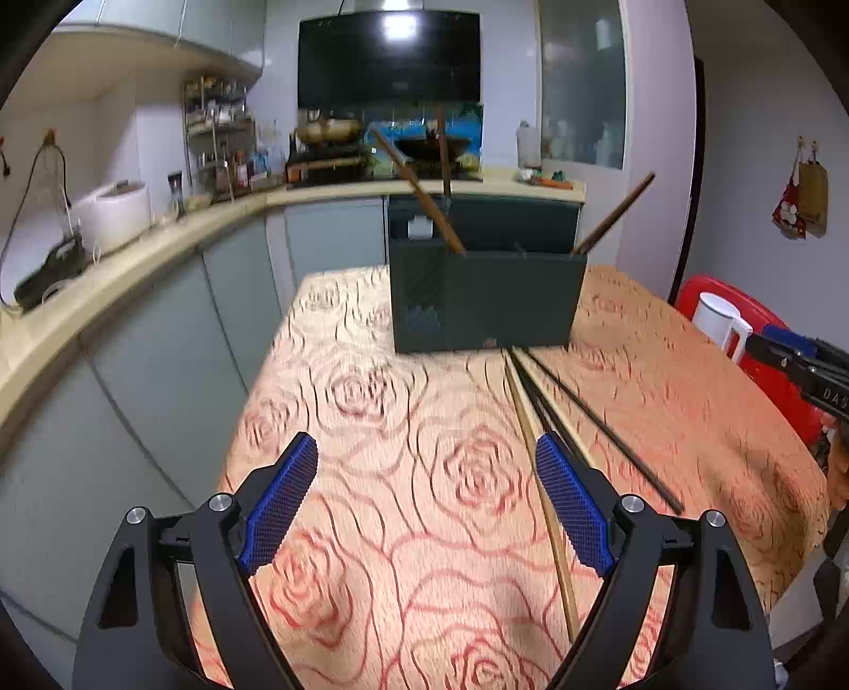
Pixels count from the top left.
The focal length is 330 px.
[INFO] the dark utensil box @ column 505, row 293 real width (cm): 12.3
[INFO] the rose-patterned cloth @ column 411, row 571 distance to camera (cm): 16.8
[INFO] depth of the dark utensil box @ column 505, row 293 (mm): 322
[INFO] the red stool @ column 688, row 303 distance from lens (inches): 28.7
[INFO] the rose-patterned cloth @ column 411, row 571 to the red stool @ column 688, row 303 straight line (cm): 101.3
